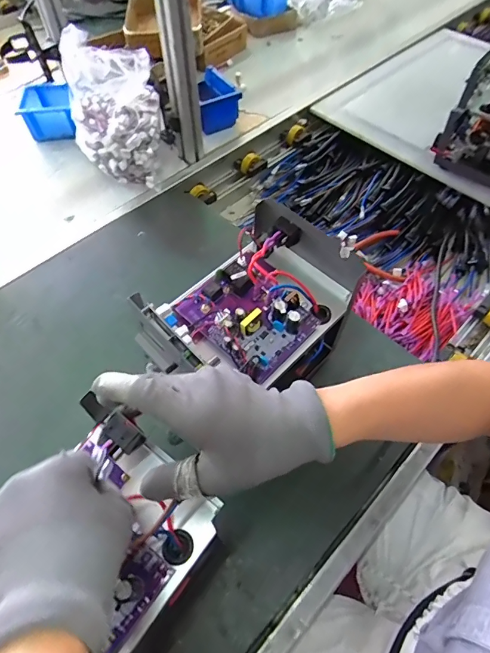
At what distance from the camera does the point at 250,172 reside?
0.872m

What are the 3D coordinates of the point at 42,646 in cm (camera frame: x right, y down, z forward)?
(-9.8, 15.4, 20.4)

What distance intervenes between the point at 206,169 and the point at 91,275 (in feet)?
1.158

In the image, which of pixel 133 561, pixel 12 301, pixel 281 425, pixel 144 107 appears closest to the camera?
pixel 281 425

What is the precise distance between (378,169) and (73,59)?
60.4 centimetres

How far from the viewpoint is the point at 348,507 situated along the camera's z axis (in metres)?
0.533

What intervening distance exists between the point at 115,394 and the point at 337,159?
0.807 metres

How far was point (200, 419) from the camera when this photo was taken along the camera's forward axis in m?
0.284

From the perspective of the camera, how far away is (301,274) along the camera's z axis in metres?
0.512

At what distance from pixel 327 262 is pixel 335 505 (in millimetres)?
309

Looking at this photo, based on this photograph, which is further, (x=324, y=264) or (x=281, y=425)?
(x=324, y=264)

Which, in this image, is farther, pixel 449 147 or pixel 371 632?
pixel 449 147

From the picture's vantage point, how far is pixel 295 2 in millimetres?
1160

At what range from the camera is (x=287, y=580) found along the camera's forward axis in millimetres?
466

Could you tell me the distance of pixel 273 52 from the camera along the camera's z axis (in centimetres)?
113.1

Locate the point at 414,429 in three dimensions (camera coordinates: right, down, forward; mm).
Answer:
(146, 88, 357)

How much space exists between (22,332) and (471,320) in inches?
27.66

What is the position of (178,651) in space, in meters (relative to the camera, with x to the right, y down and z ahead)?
(-0.065, 0.318, 0.415)

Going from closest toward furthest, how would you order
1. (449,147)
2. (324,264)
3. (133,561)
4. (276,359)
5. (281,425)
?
1. (281,425)
2. (133,561)
3. (276,359)
4. (324,264)
5. (449,147)

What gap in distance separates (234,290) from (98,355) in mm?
244

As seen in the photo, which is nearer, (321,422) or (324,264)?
(321,422)

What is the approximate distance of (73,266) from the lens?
66.9 cm

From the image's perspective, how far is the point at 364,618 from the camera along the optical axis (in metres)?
0.526
